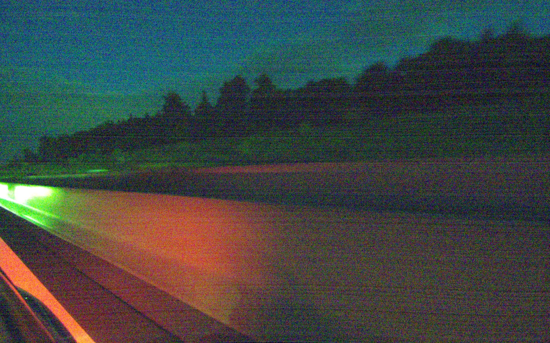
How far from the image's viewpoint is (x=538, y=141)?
19.1m

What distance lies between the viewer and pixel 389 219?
204 cm

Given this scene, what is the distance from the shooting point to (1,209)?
45.3 feet

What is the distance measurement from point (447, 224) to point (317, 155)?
97.2 feet

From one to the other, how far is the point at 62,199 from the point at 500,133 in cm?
2692

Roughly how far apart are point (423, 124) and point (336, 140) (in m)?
8.70

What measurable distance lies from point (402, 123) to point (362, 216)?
30.8 m

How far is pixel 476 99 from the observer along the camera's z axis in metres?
45.1

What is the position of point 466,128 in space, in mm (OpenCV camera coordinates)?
(16371, -3413, 23933)

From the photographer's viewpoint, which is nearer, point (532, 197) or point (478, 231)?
point (478, 231)

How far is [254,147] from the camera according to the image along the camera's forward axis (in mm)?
41183

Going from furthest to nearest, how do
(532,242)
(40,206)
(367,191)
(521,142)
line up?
1. (521,142)
2. (40,206)
3. (367,191)
4. (532,242)

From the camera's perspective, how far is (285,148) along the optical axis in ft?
119

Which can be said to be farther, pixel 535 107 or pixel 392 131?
pixel 392 131

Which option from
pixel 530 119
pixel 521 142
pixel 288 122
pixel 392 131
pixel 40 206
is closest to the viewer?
pixel 40 206

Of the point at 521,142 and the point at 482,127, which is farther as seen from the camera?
the point at 482,127

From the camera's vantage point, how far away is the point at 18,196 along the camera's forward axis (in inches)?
478

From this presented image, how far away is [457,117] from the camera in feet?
86.7

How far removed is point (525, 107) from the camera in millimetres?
23295

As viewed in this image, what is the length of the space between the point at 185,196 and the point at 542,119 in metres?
26.0

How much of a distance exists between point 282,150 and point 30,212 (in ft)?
92.7

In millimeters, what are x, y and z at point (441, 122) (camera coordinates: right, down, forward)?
(15621, -4274, 26243)

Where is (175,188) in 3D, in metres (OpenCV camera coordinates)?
(-2.22, 0.40, 6.67)
